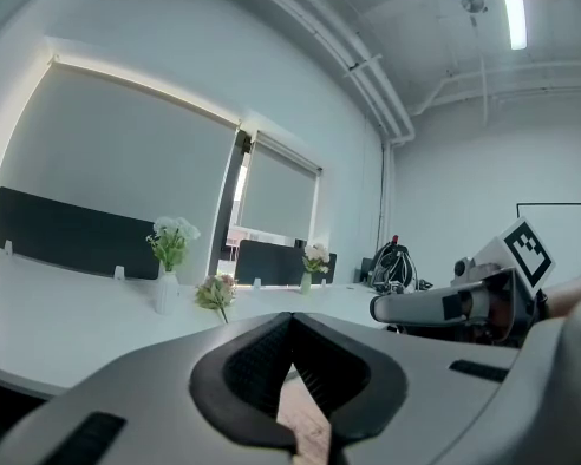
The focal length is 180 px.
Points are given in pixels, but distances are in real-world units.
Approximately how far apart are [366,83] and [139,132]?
2018mm

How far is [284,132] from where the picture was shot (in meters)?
1.116

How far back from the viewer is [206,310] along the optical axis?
0.523 m

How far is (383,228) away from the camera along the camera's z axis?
6.902ft

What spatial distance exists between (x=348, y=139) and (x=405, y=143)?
1337 millimetres

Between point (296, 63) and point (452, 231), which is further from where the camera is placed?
point (452, 231)

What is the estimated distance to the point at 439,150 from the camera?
73.56 inches

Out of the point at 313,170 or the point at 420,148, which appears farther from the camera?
the point at 420,148

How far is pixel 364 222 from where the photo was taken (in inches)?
71.76

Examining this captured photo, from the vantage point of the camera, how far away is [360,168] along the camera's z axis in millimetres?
1766

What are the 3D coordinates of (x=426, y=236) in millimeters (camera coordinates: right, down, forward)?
(1704, 60, 1917)

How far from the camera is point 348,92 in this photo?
1.679 m

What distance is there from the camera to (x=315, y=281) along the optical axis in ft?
3.953

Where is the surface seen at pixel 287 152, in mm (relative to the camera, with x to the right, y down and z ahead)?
(-22, -621, 1310)

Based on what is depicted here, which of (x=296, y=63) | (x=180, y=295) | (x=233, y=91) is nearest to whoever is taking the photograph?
(x=180, y=295)

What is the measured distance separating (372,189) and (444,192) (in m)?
0.985

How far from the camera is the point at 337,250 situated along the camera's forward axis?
1483 mm

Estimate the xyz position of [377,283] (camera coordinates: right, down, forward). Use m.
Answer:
(0.692, 0.413, 1.318)

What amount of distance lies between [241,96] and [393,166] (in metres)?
2.270

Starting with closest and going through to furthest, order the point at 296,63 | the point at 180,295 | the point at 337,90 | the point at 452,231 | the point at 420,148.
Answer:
the point at 180,295 < the point at 296,63 < the point at 337,90 < the point at 452,231 < the point at 420,148

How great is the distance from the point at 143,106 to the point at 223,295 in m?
1.021

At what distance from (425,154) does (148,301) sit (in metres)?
3.084

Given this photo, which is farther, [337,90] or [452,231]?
[452,231]
